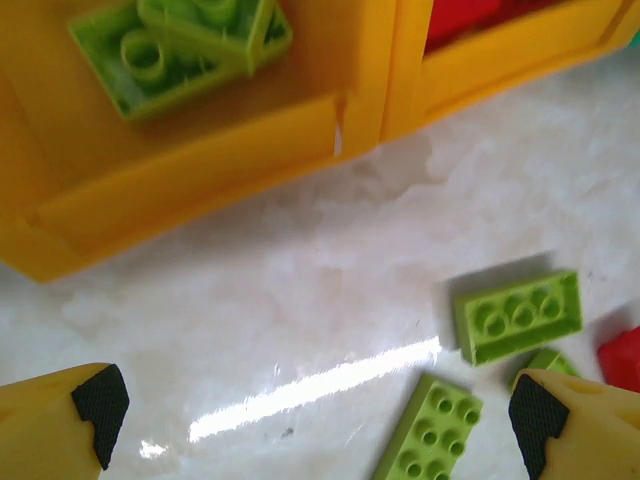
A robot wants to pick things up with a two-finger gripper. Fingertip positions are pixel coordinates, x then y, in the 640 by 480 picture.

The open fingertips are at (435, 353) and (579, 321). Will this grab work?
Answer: Yes

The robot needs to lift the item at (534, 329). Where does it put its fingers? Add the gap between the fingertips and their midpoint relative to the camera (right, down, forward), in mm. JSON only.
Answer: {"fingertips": [[443, 366], [571, 262]], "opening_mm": 87, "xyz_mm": [98, 34, 194]}

